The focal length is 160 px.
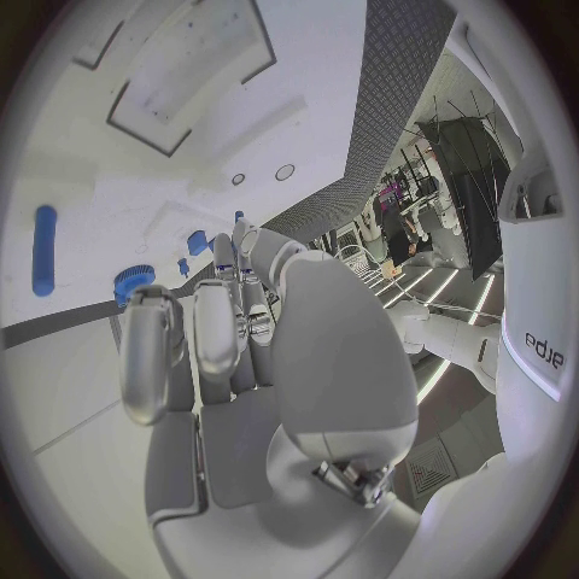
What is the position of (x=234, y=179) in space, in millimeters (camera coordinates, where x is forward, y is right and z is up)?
(133, -45, 82)

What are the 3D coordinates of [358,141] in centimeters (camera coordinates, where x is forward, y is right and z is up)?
(16.1, 9.6, 15.0)

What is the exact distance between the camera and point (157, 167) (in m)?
0.080

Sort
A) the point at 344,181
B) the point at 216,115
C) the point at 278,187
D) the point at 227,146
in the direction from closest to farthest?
the point at 216,115 → the point at 227,146 → the point at 278,187 → the point at 344,181

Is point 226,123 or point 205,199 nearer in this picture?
point 226,123

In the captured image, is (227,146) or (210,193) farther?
(210,193)

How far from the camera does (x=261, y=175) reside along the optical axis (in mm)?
147

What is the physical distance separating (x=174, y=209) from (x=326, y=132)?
0.518 feet

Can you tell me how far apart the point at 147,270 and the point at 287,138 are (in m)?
0.215

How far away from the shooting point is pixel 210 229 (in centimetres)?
18.8

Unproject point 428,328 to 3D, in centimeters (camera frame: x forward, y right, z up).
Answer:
(34.2, 40.7, -8.9)

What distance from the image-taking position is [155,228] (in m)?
0.130

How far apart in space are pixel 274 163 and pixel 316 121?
0.051 meters

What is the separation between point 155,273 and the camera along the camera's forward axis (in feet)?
0.681

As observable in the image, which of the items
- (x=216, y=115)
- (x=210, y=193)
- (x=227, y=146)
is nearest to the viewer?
(x=216, y=115)

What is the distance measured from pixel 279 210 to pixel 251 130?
15.1 cm

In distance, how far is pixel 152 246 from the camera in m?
0.152

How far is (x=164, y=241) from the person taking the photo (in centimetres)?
15.8

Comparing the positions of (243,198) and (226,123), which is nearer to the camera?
(226,123)

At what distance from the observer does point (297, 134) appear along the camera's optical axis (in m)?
0.117

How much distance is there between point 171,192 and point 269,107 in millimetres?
94

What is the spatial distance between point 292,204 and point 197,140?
0.601ft

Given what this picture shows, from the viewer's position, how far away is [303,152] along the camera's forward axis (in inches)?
5.66
